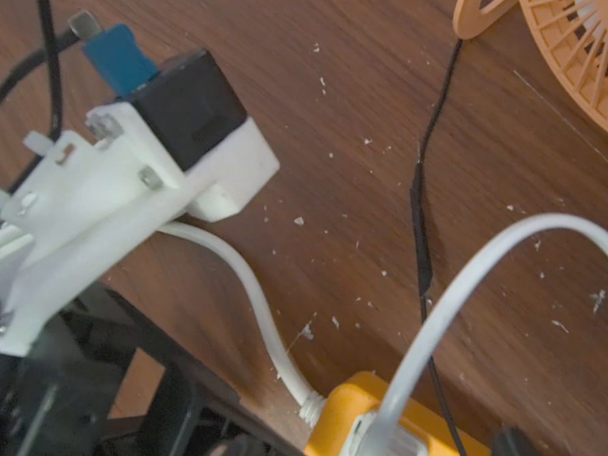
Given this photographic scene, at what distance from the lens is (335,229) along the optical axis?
0.235 m

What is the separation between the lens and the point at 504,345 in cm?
19.9

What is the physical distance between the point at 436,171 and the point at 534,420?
0.113 meters

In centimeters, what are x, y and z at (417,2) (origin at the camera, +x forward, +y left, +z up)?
(23.7, -6.3, 11.5)

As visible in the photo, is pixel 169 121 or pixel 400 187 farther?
pixel 400 187

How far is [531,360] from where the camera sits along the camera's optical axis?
0.637 ft

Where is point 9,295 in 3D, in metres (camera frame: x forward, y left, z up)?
(0.131, 0.077, -0.016)

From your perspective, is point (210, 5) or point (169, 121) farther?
point (210, 5)

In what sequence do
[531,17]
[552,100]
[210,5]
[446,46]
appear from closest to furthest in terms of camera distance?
[531,17], [552,100], [446,46], [210,5]

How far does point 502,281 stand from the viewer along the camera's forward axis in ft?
0.665

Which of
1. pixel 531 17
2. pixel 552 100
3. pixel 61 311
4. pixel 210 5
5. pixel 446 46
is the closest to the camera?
pixel 61 311

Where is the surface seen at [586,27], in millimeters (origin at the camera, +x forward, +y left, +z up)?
(155, -106, 70)

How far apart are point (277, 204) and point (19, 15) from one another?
0.821 feet

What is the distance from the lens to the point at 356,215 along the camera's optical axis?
23.2cm

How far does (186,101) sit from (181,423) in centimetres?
8.4

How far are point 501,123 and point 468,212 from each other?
0.147ft

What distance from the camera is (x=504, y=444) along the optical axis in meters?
0.085

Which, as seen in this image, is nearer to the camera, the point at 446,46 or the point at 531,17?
the point at 531,17

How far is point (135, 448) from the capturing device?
0.128 meters

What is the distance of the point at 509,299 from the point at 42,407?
177mm

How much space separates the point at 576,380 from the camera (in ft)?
0.613

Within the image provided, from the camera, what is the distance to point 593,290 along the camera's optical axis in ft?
0.618

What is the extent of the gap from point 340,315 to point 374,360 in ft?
0.085
